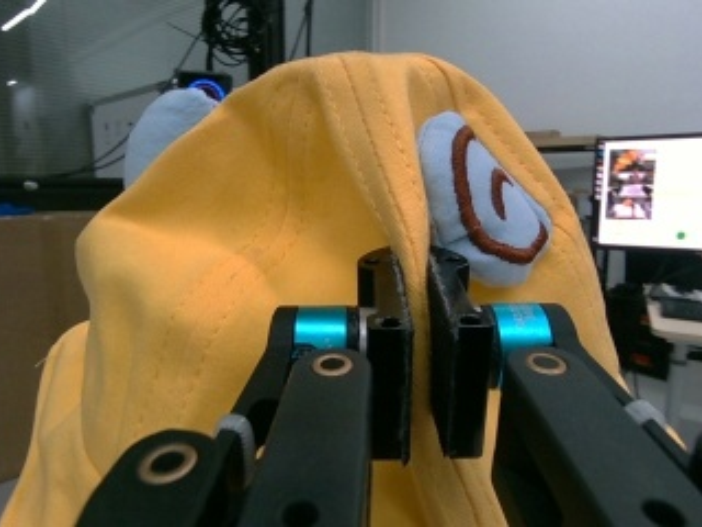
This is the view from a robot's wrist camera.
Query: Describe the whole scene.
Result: A black gripper with blue-green bands holds a fold of yellow fabric that has light blue padded pieces on it, one with a brown swirl. Behind it are a pale wall, a lit monitor on the right, and a coil of dark cables at the upper left.
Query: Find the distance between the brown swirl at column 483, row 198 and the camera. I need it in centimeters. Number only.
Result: 13.1
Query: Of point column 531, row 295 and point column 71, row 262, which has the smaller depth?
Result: point column 531, row 295
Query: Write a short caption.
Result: A black gripper pinches a piece of yellow fabric in an indoor workspace.
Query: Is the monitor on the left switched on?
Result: The monitor is on the right side, not the left, and its screen is lit.
